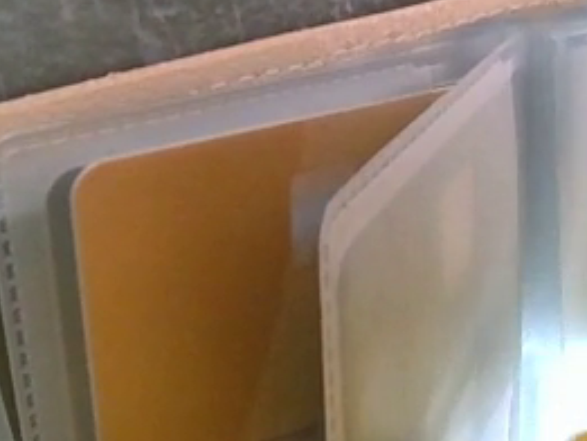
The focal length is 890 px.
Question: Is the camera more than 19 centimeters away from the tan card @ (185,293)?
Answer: Nope.

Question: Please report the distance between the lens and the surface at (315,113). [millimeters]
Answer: Around 93 millimeters.

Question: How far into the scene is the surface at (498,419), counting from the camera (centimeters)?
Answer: 11.8 centimeters, roughly.

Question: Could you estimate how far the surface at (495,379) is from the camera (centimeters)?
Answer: I'd estimate 11.5 centimeters.

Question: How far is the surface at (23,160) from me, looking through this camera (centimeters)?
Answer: It's about 8.1 centimeters away.

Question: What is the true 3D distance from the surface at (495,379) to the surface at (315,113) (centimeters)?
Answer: 4.6 centimeters

